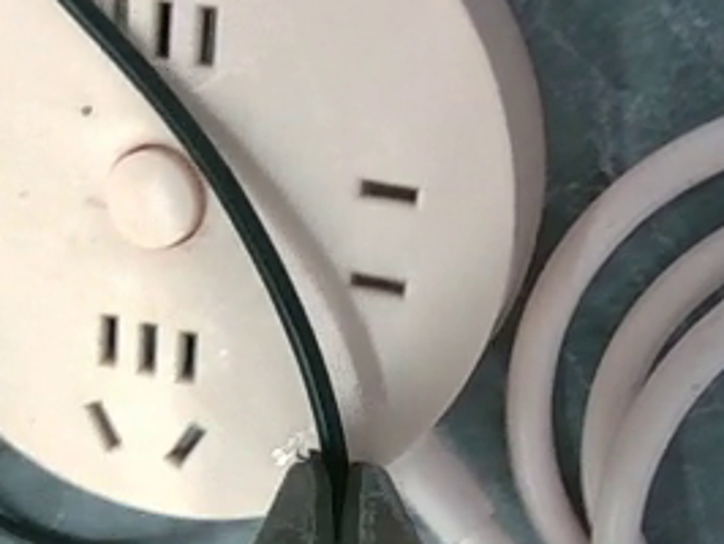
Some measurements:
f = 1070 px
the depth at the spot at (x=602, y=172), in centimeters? about 16.0 cm
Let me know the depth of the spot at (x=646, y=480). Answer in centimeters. about 15.4 cm
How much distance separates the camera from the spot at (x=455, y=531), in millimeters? about 164 mm
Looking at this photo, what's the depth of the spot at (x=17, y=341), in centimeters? about 16.1 cm
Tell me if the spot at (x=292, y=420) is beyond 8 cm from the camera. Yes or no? yes
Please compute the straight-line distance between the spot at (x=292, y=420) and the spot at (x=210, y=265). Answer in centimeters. about 2.5 cm
